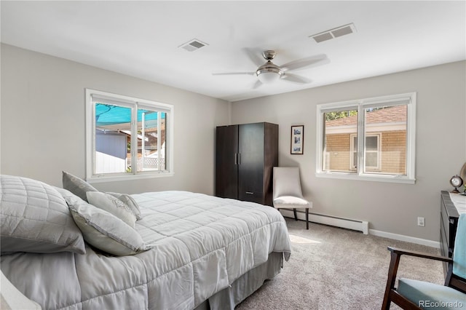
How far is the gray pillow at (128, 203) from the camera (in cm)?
198.6
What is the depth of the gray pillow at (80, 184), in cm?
182.5
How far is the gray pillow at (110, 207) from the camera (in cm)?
164.8
